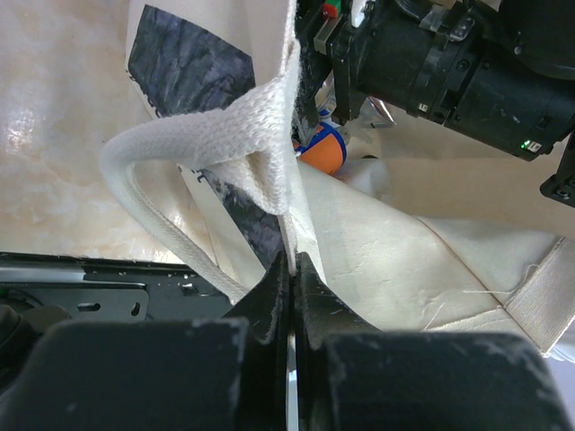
Point (14, 278) is less than 530 millimeters from camera, true?
A: No
B: Yes
Answer:
B
Am I right that point (494, 15) is closer to the camera than point (435, 73), or not?
A: No
B: Yes
Answer:
B
Looking at this photo, is point (75, 211) farther from the camera than point (538, 93)?
A: Yes
B: No
Answer:
A
How distant is point (435, 73) from point (538, 93)?
A: 24 millimeters
B: 47 millimeters
C: 12 millimeters
Answer:
B
Estimate depth: point (393, 74).
A: 99 millimeters
B: 186 millimeters
Answer:
B
What's the camera depth reading for point (407, 74)?
A: 122 millimeters
B: 403 millimeters
C: 271 millimeters
D: 181 millimeters
Answer:
D
